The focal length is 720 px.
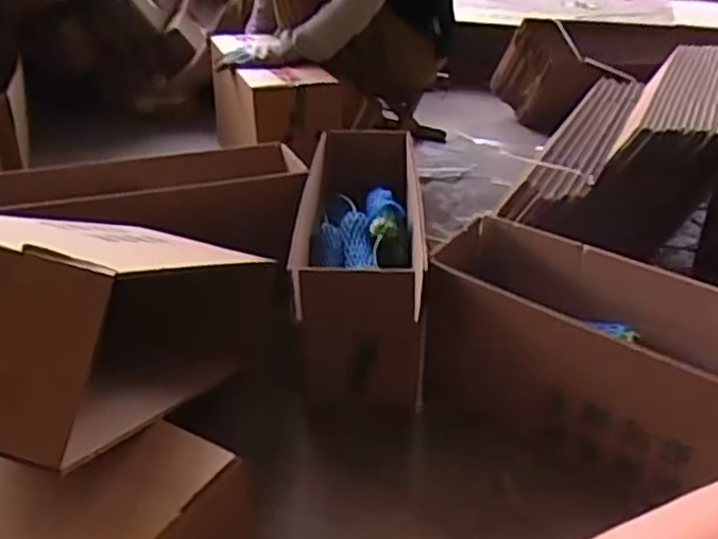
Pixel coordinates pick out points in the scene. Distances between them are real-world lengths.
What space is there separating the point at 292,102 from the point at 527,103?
663 mm

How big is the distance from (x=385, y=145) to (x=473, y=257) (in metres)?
0.33

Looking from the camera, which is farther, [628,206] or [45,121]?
[45,121]

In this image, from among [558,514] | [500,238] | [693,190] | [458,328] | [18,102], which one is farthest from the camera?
[18,102]

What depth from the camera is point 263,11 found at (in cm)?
158.4

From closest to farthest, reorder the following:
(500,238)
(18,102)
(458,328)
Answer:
1. (458,328)
2. (500,238)
3. (18,102)

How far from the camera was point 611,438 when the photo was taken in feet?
2.68

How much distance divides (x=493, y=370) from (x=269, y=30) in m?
0.99

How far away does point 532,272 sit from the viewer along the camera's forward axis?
3.121ft

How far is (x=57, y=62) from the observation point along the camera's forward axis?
1.68 meters

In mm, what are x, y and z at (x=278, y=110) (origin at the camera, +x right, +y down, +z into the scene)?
(-150, -298, 1347)

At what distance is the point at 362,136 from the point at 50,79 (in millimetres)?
906

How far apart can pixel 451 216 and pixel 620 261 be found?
0.56 metres

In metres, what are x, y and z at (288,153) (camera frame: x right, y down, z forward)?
(-0.115, -0.189, 1.166)

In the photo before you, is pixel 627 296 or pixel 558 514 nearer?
pixel 558 514

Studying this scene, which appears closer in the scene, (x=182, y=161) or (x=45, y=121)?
(x=182, y=161)

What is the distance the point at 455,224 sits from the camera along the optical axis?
1.39 meters

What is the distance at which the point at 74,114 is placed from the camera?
1.73 meters

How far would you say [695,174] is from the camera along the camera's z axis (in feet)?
3.48

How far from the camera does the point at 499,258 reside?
37.57 inches

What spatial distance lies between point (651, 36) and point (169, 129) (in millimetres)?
1167

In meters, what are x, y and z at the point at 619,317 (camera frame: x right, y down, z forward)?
(0.330, 0.061, 0.909)

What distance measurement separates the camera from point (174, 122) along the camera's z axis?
1743 millimetres
